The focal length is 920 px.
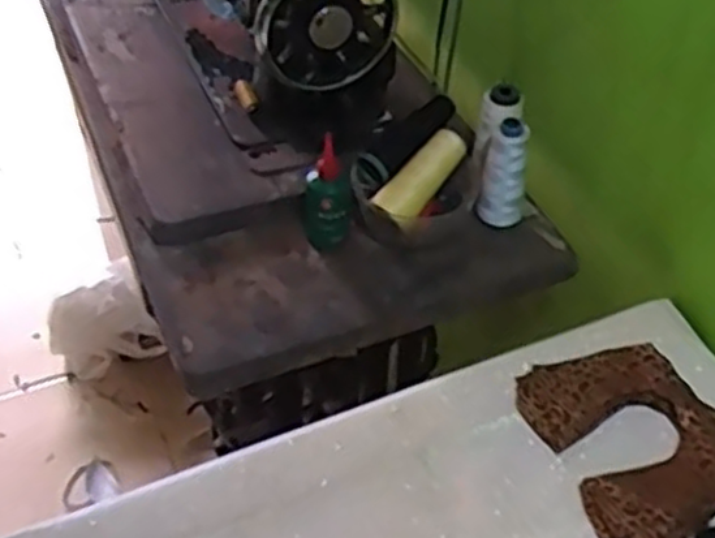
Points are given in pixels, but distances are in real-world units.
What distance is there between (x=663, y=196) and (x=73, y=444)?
3.750ft

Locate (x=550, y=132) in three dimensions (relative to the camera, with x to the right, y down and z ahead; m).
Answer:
(0.195, -0.139, 0.910)

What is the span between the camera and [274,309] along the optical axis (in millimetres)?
847

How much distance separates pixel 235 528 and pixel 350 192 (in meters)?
0.319

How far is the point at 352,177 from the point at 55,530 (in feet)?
1.273

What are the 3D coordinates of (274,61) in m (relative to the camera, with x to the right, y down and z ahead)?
(-0.078, -0.197, 0.866)

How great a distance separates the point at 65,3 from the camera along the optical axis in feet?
3.723

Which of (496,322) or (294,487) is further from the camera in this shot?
(496,322)

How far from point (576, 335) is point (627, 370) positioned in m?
0.055

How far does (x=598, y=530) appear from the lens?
2.193ft

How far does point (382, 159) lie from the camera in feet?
2.881

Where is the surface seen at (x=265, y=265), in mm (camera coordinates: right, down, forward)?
(-84, -5, 865)

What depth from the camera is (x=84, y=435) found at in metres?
1.608

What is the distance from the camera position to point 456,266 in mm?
864

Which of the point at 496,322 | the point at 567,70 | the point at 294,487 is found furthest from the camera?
the point at 496,322

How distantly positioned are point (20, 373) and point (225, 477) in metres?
1.063

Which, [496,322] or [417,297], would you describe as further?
[496,322]

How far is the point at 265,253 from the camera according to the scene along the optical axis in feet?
2.861

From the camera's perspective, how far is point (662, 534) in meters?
0.663

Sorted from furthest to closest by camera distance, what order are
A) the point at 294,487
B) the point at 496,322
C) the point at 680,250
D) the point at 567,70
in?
the point at 496,322
the point at 567,70
the point at 680,250
the point at 294,487

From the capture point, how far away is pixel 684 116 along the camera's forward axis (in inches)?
29.17

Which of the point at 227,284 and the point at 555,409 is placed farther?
the point at 227,284

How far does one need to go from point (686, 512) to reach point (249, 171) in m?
0.513
